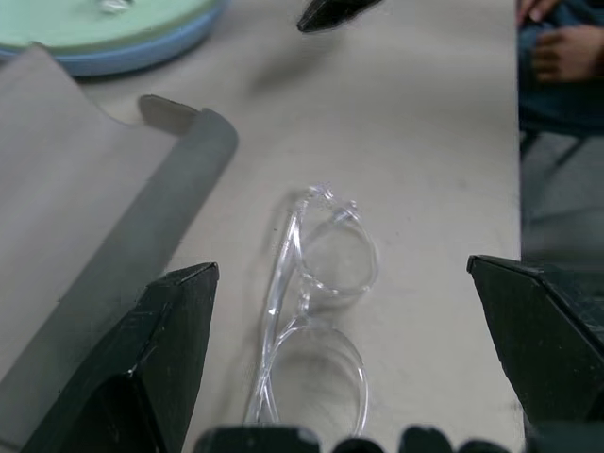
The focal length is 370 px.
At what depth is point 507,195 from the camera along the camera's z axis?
196 mm

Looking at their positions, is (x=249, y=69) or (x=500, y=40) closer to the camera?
(x=249, y=69)

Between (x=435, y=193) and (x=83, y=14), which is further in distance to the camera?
(x=83, y=14)

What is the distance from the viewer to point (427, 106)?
8.87 inches

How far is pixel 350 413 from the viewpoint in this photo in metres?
0.14

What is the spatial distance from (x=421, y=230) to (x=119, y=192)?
0.15m

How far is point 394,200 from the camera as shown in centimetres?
18.9

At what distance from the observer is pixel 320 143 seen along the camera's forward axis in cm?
20.4

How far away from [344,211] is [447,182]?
0.06 m

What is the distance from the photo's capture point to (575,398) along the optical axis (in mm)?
64

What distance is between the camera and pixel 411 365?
15.0 centimetres

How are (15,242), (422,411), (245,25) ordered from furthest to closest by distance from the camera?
1. (245,25)
2. (15,242)
3. (422,411)

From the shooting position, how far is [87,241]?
0.17m

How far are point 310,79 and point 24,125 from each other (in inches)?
6.03

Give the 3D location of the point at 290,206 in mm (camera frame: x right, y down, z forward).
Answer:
(-5, -11, 183)

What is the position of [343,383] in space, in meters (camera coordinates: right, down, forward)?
(0.017, 0.061, 0.145)

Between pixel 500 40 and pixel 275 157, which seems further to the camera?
pixel 500 40

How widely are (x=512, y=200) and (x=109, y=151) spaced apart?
212mm

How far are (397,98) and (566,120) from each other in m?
0.83

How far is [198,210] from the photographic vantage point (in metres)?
0.17

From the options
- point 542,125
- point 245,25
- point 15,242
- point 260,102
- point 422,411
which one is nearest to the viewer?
point 422,411

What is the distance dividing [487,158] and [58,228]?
22.3cm

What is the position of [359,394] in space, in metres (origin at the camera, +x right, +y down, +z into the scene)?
(0.022, 0.064, 0.144)
